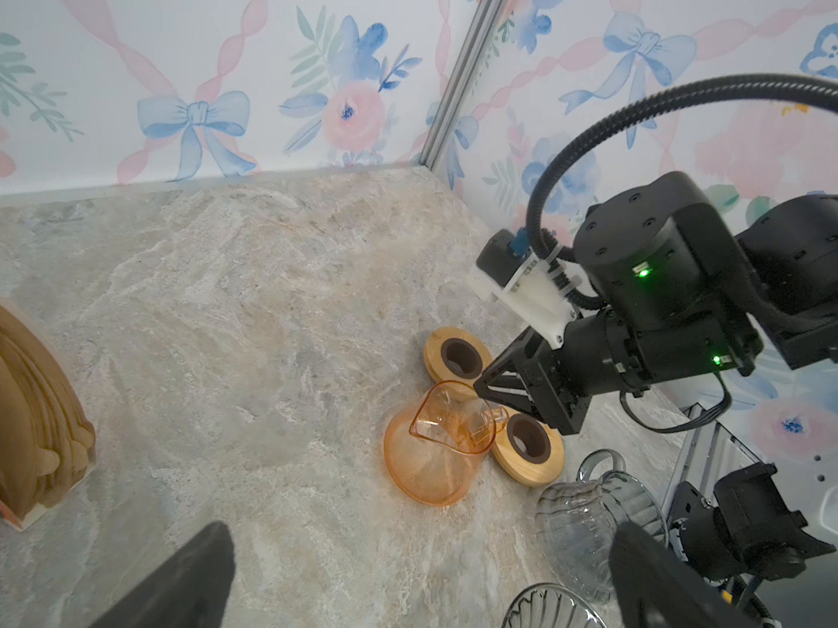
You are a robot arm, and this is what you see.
(1) In a 1x2 grid whose cells are indexed by increasing x, which cell contains the grey dripper, column 1 or column 0?
Solution: column 1
(2) If someone wants to set a spoon beside the grey dripper on the side opposite the gripper, which side, right or left, in the camera's view should they use?
Solution: right
